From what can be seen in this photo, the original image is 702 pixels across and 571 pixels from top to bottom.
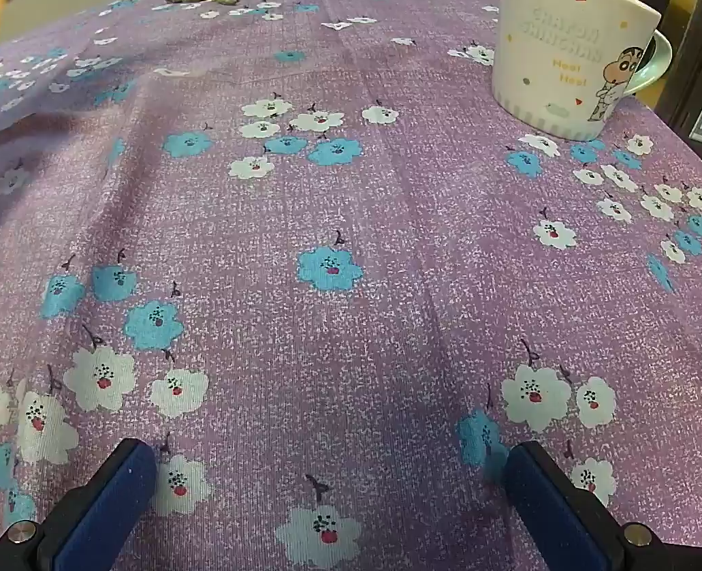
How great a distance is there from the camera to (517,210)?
0.17 metres

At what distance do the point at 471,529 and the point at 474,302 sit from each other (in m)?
0.08

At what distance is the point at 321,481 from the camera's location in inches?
4.06

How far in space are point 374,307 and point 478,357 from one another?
1.49 inches

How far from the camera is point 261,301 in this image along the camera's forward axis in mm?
139

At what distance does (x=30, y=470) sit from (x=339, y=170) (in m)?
0.17

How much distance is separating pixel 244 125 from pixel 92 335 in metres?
0.14

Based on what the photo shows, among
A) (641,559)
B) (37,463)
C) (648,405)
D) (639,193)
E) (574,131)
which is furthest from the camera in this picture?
(574,131)

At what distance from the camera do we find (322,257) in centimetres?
15.2

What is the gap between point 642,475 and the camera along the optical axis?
0.336 ft

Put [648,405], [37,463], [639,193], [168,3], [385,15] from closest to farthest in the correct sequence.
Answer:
[37,463], [648,405], [639,193], [385,15], [168,3]

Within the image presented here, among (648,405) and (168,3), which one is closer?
(648,405)

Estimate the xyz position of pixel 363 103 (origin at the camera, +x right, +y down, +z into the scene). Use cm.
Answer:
(0.8, -10.5, 22.6)

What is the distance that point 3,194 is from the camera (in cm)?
17.5

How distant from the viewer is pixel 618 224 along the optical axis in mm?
176

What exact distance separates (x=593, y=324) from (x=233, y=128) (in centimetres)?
19.3

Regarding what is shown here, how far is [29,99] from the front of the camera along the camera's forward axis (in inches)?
10.10

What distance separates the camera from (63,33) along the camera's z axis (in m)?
0.39

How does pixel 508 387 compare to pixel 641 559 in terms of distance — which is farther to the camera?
pixel 508 387

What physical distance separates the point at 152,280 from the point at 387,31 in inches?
11.82

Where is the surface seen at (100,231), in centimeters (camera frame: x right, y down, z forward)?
(-10.7, -2.6, 15.6)

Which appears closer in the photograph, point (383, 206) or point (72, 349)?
point (72, 349)

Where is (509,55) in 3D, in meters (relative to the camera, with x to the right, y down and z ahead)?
(0.095, -0.138, 0.210)
